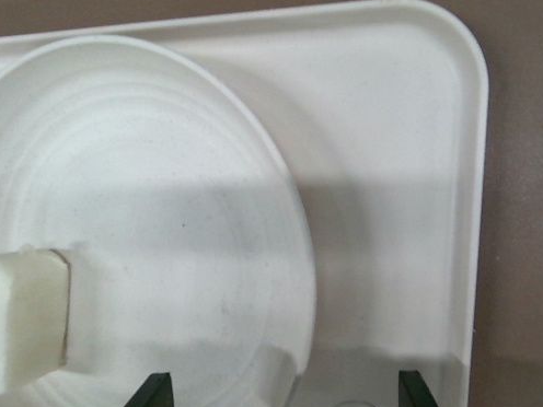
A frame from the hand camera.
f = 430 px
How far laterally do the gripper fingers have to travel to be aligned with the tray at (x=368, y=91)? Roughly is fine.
33 mm to the right
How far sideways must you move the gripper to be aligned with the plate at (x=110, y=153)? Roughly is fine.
87 mm to the left
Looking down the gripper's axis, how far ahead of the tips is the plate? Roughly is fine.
approx. 53 mm
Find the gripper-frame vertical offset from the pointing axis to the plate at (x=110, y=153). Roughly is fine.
91 mm up
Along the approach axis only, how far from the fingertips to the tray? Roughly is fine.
approx. 17 mm
